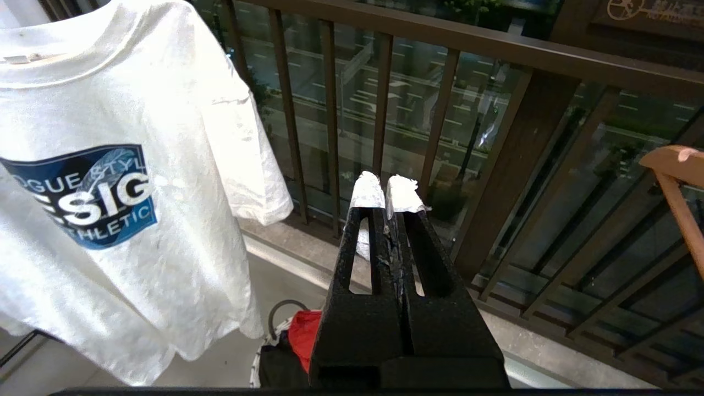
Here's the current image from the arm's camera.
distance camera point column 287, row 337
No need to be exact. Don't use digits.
nine hundred seventy-seven millimetres
